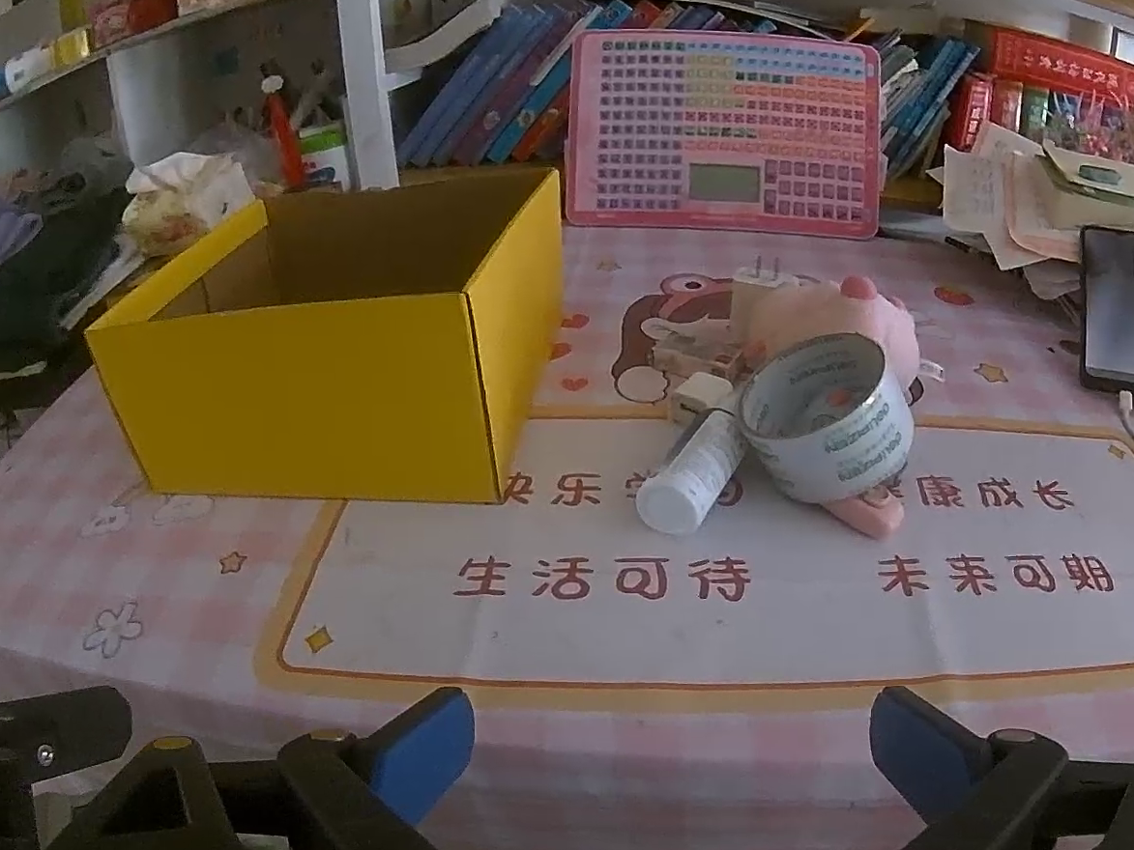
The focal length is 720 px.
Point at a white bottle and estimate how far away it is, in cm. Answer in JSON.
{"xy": [691, 476], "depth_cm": 33.7}
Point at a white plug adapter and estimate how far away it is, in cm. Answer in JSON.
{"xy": [758, 283], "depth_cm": 46.1}
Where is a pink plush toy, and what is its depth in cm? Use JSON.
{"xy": [846, 317], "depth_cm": 39.1}
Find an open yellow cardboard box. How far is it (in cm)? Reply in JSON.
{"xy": [324, 384], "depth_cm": 31.6}
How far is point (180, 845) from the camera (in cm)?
5.6
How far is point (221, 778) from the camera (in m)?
0.075
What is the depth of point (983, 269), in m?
0.648
